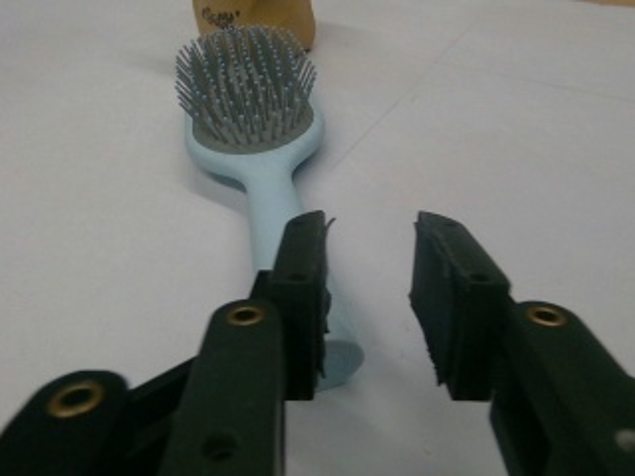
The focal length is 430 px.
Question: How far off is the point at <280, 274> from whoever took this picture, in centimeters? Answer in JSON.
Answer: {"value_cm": 7.9}

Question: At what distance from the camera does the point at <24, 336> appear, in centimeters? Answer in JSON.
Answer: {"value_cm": 16.8}

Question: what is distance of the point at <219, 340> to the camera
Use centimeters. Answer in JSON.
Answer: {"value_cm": 6.7}

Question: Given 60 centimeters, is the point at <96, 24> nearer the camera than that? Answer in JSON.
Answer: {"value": true}

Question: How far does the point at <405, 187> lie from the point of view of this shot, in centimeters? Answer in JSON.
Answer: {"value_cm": 20.7}

